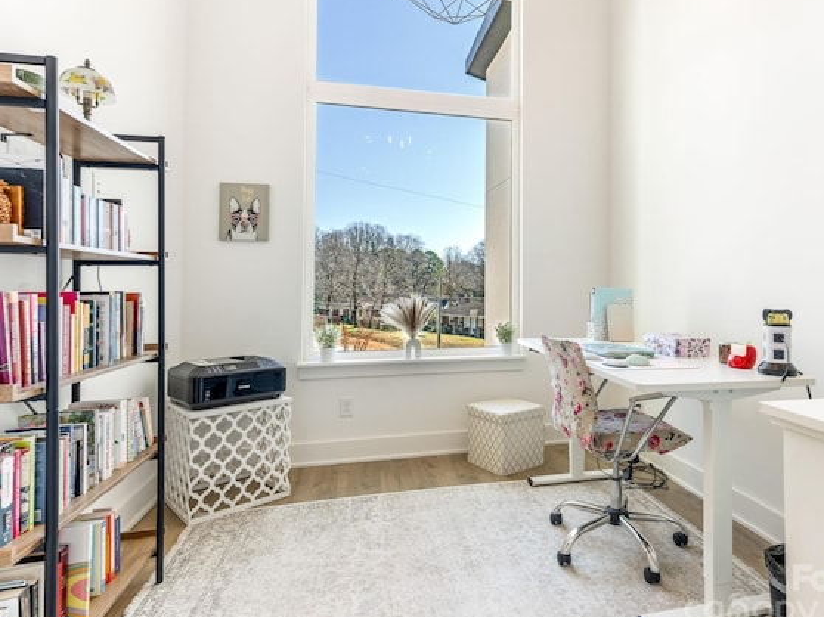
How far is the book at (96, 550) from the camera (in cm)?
157.0
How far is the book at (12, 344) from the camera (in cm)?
112.7
